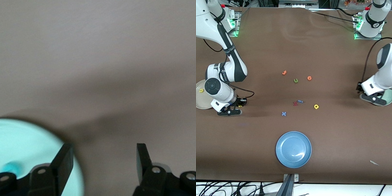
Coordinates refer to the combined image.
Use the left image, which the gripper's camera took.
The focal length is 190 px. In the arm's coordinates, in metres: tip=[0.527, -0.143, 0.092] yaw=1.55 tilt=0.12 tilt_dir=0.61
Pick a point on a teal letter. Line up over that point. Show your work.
Teal letter: at (11, 167)
Where the gripper would land: (103, 112)
Offset right in the image ≈ -0.130 m
Offset up in the image ≈ -0.071 m
Image right, in the arm's axes = (cos(yaw), sin(yaw)) = (cos(1.55), sin(1.55)) = (0.021, 1.000)
Image up, in the arm's axes = (-sin(yaw), cos(yaw)) = (-1.000, 0.021)
Move = offset right * image right + offset up * image up = -0.130 * (0.021, 1.000) + (-0.071) * (-1.000, 0.021) = (0.068, -0.131) m
Goal = tip + move = (0.527, -0.143) + (0.068, -0.131) = (0.595, -0.274) m
Length of the move = sqrt(0.068^2 + (-0.131)^2) = 0.148 m
Already lined up (within 0.02 m)? 0.148 >= 0.02, so no
